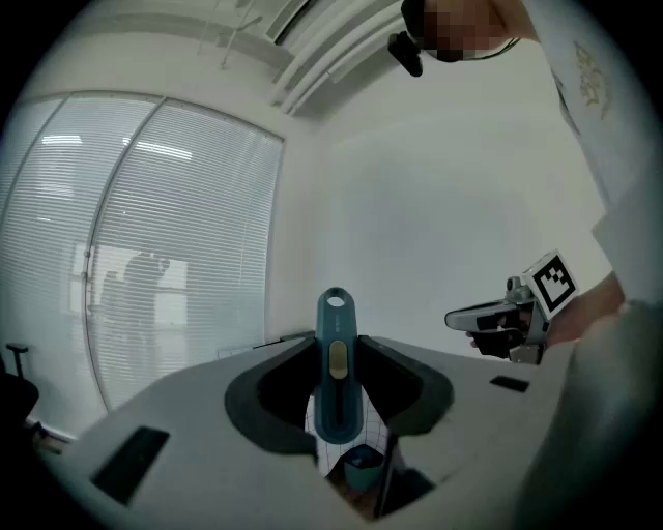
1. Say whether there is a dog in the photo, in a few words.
No, there's no dog.
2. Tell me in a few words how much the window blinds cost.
Can't tell from the photo.
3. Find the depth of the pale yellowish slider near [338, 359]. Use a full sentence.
Looking through the camera, the pale yellowish slider near [338, 359] is about 9.0 cm away.
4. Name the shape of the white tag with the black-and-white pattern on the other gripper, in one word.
Square
